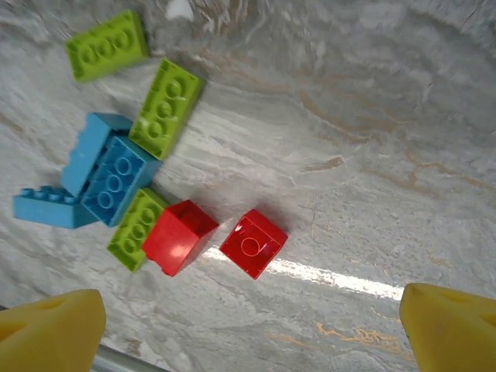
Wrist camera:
farther object (the red lego near (256, 240) | the blue brick near (126, 170)) = blue brick
the red lego near (256, 240) - width (inches) = 1.2
width (the blue brick near (126, 170)) (inches) = 1.4
range the red lego near (256, 240) to the blue brick near (126, 170) (inches) = 4.3
